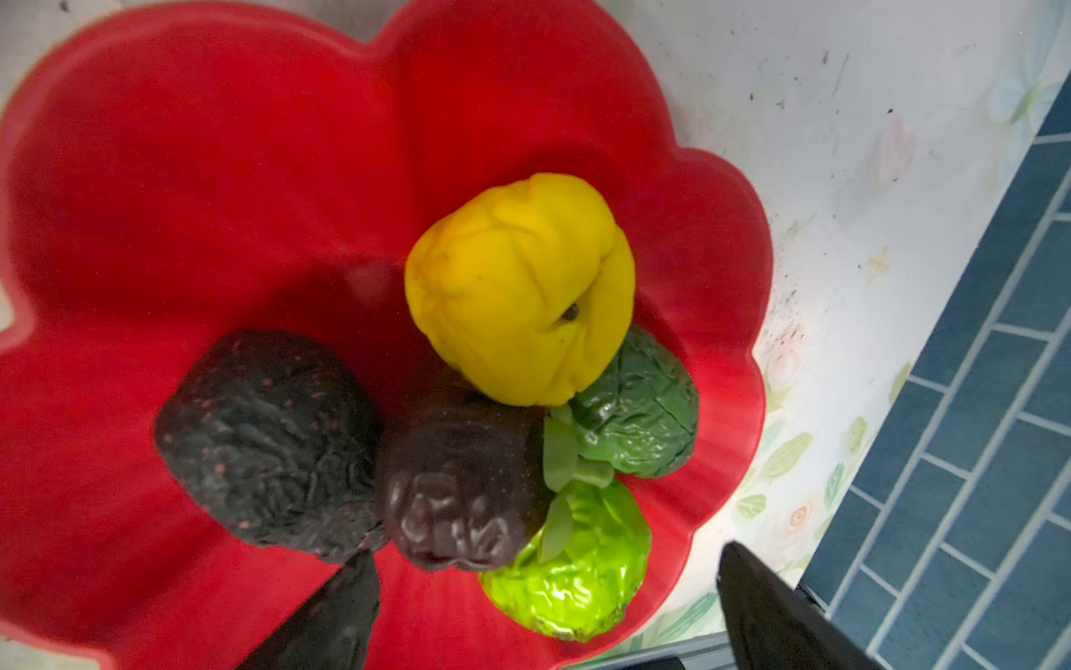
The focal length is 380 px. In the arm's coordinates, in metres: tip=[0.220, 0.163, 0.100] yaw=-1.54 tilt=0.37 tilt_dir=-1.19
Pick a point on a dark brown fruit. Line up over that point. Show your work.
Dark brown fruit: pixel (265, 431)
Where the gripper would land: (530, 539)
Gap right in the image ≈ -0.061 m
Gap up in the image ≈ 0.030 m
Image right, in the arm's axes = (cos(yaw), sin(yaw)) = (cos(-1.54), sin(-1.54)) = (0.031, -1.000)
Image up, in the arm's axes = (-sin(yaw), cos(yaw)) = (1.000, 0.031)
Move = gap right × image right + gap up × image up = -0.061 × (0.031, -1.000) + 0.030 × (1.000, 0.031) = (0.028, 0.062) m
New position = tip + move = (0.220, 0.163) + (0.028, 0.062) = (0.248, 0.225) m
Distance to move = √(0.028² + 0.062²) = 0.068 m
Lined up before the move (within 0.02 m)? 0.068 ≥ 0.02, so no
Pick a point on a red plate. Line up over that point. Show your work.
Red plate: pixel (236, 159)
Where the gripper would land: (530, 539)
Gap right in the image ≈ -0.059 m
Gap up in the image ≈ 0.090 m
Image right, in the arm's axes = (cos(yaw), sin(yaw)) = (cos(-1.54), sin(-1.54)) = (0.031, -1.000)
Image up, in the arm's axes = (-sin(yaw), cos(yaw)) = (1.000, 0.031)
Move = gap right × image right + gap up × image up = -0.059 × (0.031, -1.000) + 0.090 × (1.000, 0.031) = (0.088, 0.062) m
New position = tip + move = (0.220, 0.163) + (0.088, 0.062) = (0.308, 0.225) m
Distance to move = √(0.088² + 0.062²) = 0.108 m
Lined up before the move (within 0.02 m)? 0.108 ≥ 0.02, so no
